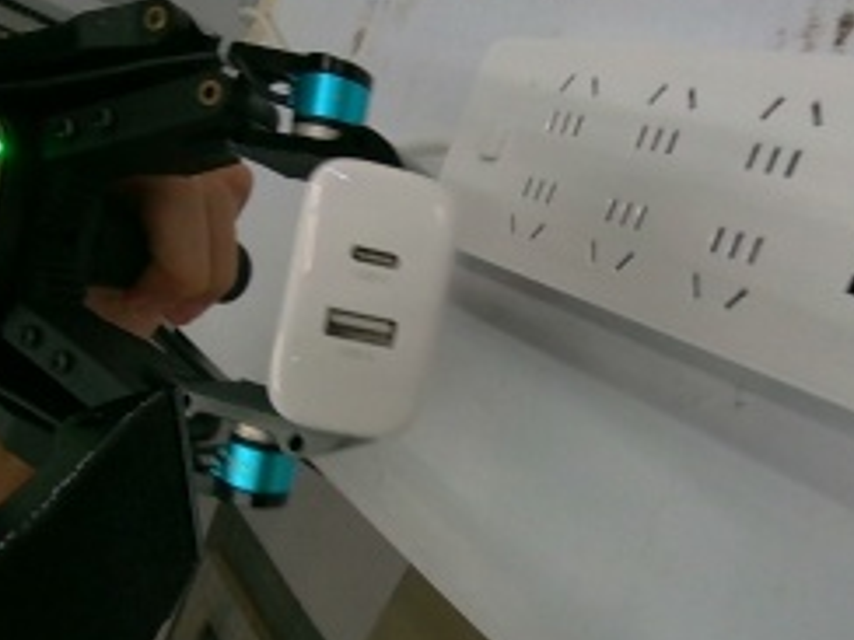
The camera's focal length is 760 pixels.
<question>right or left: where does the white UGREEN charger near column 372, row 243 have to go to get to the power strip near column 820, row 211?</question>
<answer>right</answer>
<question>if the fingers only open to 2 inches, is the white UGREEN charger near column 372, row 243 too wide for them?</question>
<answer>no</answer>
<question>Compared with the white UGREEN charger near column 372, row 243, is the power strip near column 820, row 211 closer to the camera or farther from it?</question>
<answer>farther</answer>
